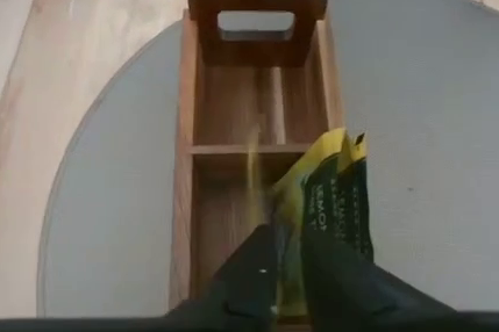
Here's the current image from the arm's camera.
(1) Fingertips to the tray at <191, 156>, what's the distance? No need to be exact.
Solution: About 8 cm
